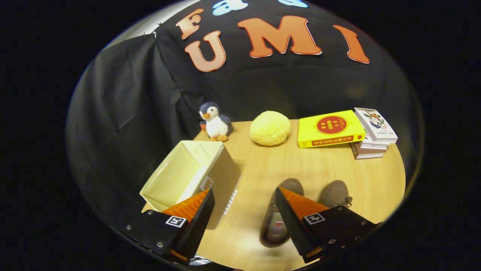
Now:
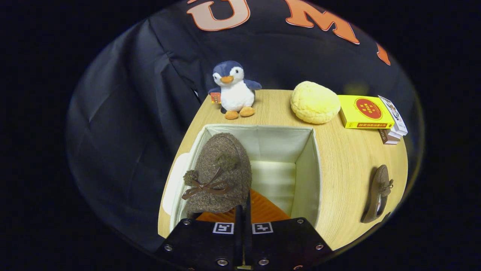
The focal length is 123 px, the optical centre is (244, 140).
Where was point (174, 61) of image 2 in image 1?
[184, 95]
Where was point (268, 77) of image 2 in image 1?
[249, 112]
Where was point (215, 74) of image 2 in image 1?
[200, 112]
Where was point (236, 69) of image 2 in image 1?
[211, 108]
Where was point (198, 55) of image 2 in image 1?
[201, 93]
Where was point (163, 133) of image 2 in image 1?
hidden
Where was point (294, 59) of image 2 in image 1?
[265, 94]
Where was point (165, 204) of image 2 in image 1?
hidden
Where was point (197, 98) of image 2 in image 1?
hidden
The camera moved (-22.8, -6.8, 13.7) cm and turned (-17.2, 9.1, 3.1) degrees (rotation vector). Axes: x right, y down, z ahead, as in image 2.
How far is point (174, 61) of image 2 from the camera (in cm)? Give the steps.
Same point in image 1: (184, 95)
Lens distortion: too large to triangulate
Depth ≈ 51.8 cm
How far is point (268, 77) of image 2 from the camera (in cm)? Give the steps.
Same point in image 1: (249, 112)
Lens distortion: too large to triangulate
Depth ≈ 55.5 cm
